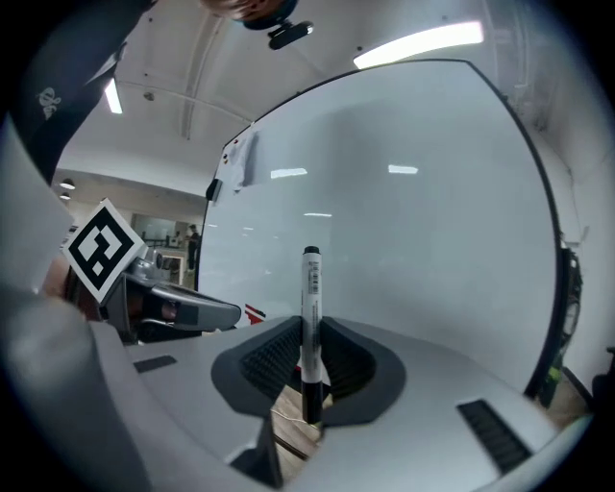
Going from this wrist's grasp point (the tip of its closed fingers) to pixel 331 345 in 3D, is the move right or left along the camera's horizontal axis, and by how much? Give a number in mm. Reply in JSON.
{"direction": "right", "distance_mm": 21}

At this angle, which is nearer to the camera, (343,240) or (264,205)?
(343,240)

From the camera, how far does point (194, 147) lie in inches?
89.42

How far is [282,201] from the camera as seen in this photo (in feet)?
1.20

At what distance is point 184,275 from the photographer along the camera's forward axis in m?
3.38

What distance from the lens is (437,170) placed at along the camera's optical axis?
0.18 meters

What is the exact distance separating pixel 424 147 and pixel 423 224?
0.501ft

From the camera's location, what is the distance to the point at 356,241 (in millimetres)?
253

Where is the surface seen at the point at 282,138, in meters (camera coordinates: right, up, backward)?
(-0.097, 0.358, -0.411)

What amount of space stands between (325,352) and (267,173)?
0.48 metres

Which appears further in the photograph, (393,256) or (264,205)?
(264,205)

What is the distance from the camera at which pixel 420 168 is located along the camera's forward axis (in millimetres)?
202

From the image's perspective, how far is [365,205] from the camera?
25.1cm

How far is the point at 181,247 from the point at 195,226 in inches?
33.86

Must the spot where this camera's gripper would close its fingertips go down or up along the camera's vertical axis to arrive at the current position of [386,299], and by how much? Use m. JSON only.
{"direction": "down", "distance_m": 0.034}

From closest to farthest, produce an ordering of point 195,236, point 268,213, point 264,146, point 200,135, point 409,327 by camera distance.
point 409,327 → point 268,213 → point 264,146 → point 200,135 → point 195,236

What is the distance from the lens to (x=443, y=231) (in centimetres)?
17.8

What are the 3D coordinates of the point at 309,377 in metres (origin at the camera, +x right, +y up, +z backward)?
(-0.001, -0.111, -0.098)

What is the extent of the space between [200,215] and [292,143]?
4.84 metres

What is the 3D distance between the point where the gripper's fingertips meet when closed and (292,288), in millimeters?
217

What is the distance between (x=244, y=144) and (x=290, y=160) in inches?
13.64

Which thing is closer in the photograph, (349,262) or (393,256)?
(393,256)

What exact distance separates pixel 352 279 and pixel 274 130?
1.873 feet

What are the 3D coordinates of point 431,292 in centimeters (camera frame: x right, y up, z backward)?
(18.4, -7.1, -17.7)

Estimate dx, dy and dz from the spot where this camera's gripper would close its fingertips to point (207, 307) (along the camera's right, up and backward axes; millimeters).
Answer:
(-99, -10, -15)

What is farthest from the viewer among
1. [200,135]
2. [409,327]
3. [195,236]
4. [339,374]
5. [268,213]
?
[195,236]

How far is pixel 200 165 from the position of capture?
2492 millimetres
